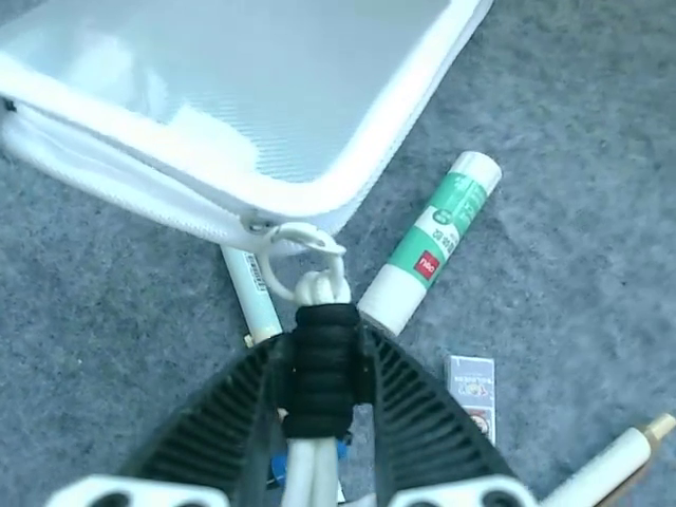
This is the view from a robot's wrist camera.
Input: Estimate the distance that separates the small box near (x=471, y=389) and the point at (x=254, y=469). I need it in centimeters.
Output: 10.1 centimeters
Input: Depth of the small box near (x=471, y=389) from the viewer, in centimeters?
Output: 16.9 centimeters
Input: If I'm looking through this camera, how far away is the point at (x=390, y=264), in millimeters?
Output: 184 millimeters
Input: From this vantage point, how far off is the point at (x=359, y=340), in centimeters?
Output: 11.4 centimeters
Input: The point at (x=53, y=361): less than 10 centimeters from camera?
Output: no
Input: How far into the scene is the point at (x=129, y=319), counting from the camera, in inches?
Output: 7.9 inches
